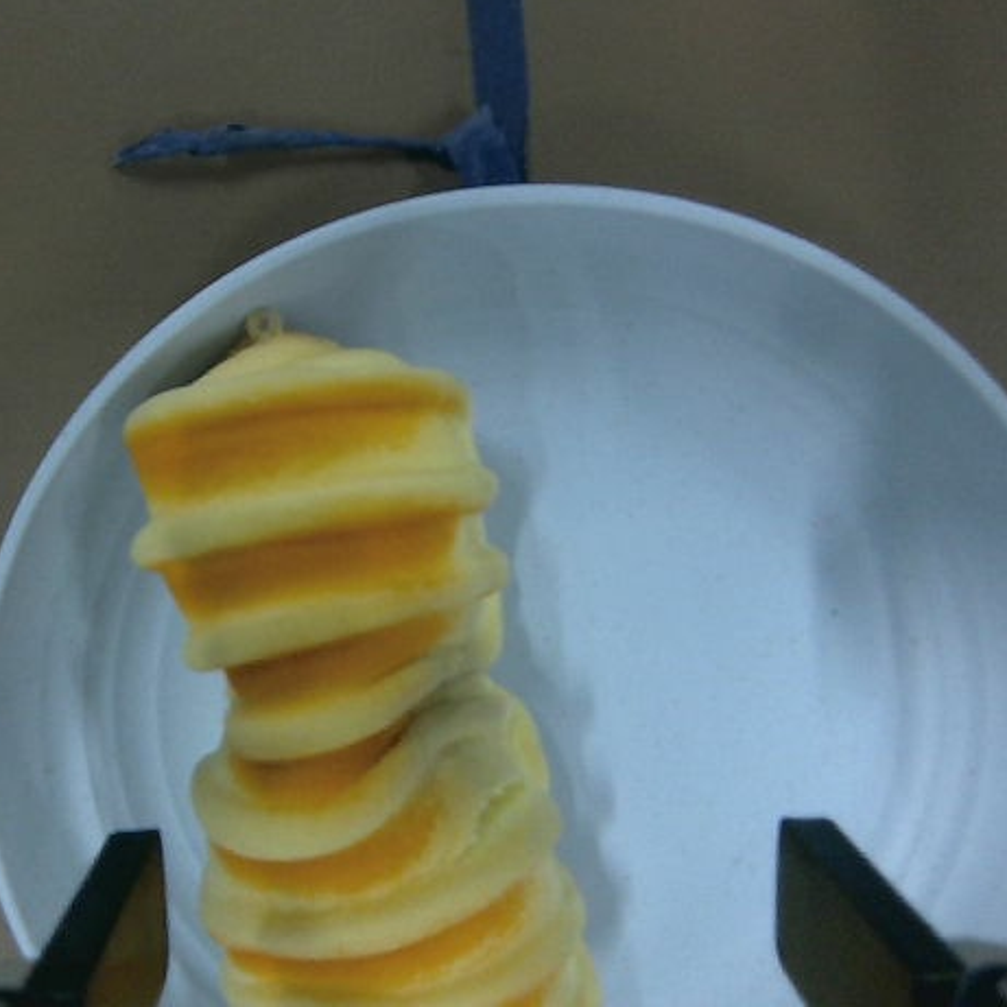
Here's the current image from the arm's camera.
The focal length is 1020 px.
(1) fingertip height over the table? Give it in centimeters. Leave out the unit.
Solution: 4.7
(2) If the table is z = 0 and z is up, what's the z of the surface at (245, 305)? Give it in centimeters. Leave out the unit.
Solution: 2.5
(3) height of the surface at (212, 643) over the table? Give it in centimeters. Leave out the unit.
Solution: 4.7
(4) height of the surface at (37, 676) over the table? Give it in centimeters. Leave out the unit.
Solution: 2.1
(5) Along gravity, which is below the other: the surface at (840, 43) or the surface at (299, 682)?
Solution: surface at (840, 43)
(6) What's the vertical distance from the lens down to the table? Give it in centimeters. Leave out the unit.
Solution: 19.5
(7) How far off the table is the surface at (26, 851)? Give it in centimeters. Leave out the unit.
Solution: 2.5
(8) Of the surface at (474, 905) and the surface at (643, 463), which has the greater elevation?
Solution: surface at (474, 905)
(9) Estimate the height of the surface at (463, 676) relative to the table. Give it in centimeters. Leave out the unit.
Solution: 3.3
